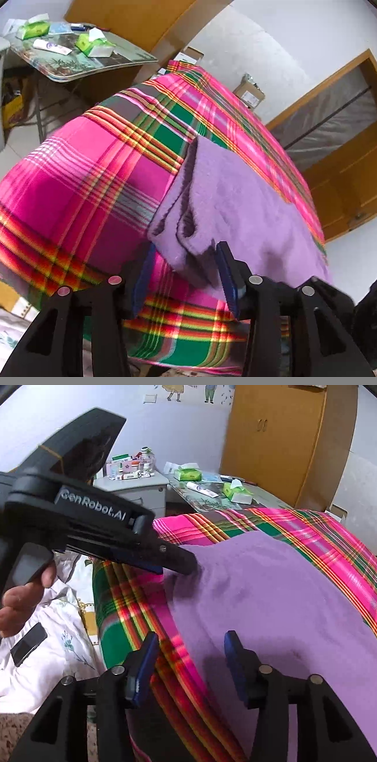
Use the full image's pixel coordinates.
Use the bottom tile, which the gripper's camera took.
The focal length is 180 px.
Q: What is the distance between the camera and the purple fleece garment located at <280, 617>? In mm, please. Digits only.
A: 141
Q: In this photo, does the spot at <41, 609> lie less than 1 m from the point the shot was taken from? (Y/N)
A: Y.
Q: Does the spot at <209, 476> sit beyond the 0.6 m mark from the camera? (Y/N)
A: Y.
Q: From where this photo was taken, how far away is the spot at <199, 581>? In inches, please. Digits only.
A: 6.1
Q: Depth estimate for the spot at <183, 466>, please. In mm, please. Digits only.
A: 858
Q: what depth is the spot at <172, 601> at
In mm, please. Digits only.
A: 151
